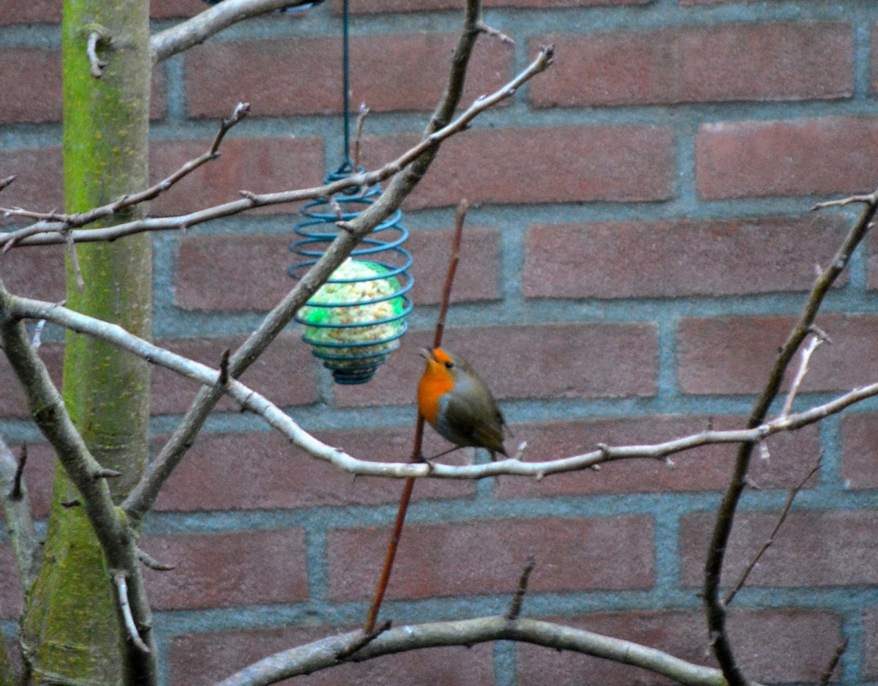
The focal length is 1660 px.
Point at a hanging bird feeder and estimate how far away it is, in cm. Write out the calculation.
Position in the image: (354, 289)
Opposite edges: (348, 171), (359, 382)
Span in the image = √((359 - 348)² + (382 - 171)²) = 211 px
True span ≈ 13.1 cm
Depth = focal length × true span / span in the image = 1660 × 13.1 / 211 = 103.1 cm
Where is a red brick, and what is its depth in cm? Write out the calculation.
Position in the image: (322, 69)
Opposite edges: (188, 82), (509, 66)
Span in the image = √((509 - 188)² + (82 - 66)²) = 321 px
True span ≈ 21.7 cm
Depth = focal length × true span / span in the image = 1660 × 21.7 / 321 = 112.2 cm
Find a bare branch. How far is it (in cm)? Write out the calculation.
Position in the image: (772, 534)
Opposite edges: (726, 606), (821, 455)
Span in the image = √((821 - 726)² + (606 - 455)²) = 178 px
True span ≈ 9.9 cm
Depth = focal length × true span / span in the image = 1660 × 9.9 / 178 = 92.3 cm
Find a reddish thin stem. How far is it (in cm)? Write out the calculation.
Position in the image: (418, 427)
Opposite edges: (369, 632), (464, 199)
Span in the image = √((464 - 369)² + (632 - 199)²) = 443 px
True span ≈ 25.2 cm
Depth = focal length × true span / span in the image = 1660 × 25.2 / 443 = 94.4 cm
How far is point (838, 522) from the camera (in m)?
1.188
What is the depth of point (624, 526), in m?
1.185
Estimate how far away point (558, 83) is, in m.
1.129
